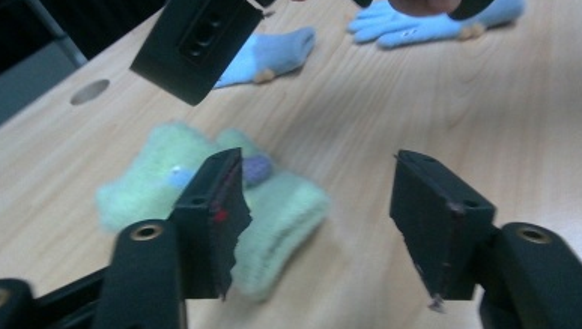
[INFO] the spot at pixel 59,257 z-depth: 21 centimetres
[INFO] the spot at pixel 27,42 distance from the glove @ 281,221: 179 centimetres
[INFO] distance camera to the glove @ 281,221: 16 centimetres
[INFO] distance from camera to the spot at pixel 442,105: 21 centimetres
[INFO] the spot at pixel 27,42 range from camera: 141 centimetres
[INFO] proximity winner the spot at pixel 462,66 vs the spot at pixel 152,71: The spot at pixel 152,71
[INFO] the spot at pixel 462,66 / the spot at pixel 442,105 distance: 5 centimetres
